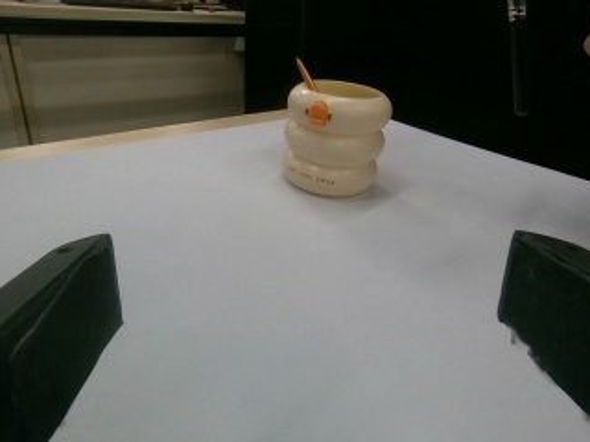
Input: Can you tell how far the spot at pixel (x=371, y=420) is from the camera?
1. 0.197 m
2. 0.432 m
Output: 1
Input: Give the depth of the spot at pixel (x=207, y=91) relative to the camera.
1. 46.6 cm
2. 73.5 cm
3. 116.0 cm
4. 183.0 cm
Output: 4
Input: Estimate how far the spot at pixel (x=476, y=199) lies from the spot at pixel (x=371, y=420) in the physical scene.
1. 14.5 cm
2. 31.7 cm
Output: 2
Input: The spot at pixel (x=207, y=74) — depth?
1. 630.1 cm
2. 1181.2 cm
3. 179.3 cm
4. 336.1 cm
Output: 3
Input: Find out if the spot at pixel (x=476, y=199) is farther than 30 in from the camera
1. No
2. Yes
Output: 1
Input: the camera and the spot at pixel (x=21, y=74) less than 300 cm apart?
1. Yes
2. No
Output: 1
